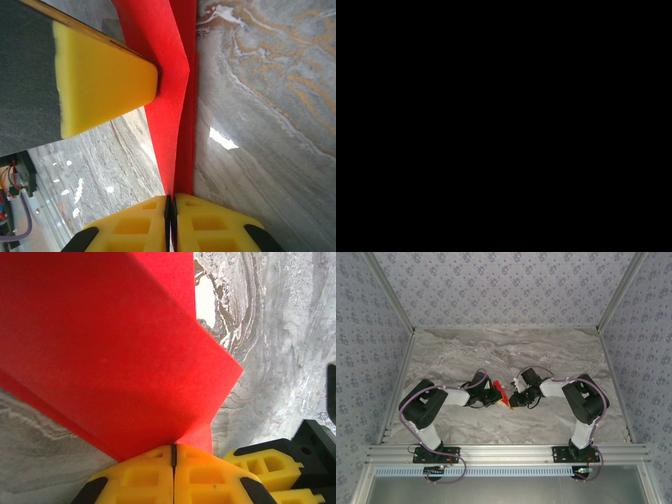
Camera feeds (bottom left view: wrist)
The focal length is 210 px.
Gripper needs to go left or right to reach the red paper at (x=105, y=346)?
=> Left.
